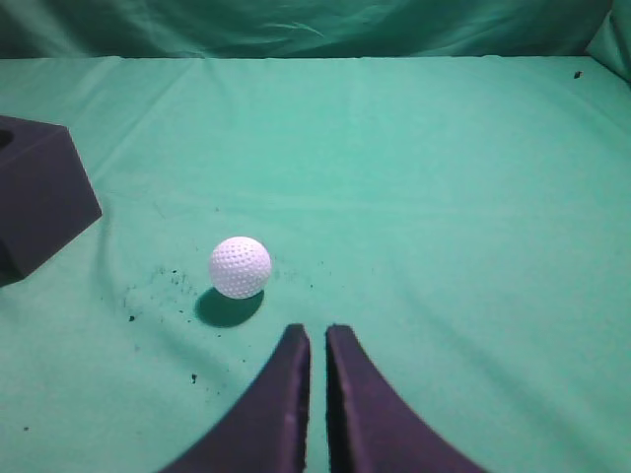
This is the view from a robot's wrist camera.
[request] Okay, the surface at <462, 216> versus the ball @ <242, 267>: which one's closer to the camera?
[reply] the ball @ <242, 267>
[request] Say how far the groove @ <6, 141> is from the ball @ <242, 267>. I need it in cm.
[reply] roughly 20.1 cm
[request] How far away does the cube @ <39, 202> sit from the point where this was shot? I need it in cm.
[reply] roughly 33.9 cm
[request] Guess how far the groove @ <6, 141> is from the lens. I need it in cm.
[reply] roughly 34.4 cm
[request] From the camera's point of view, which is nearer: the surface at <235, 419> or the surface at <592, 109>?
[reply] the surface at <235, 419>
[request] For this image, determine the depth of the surface at <244, 446>. I need it in cm.
[reply] roughly 6.8 cm
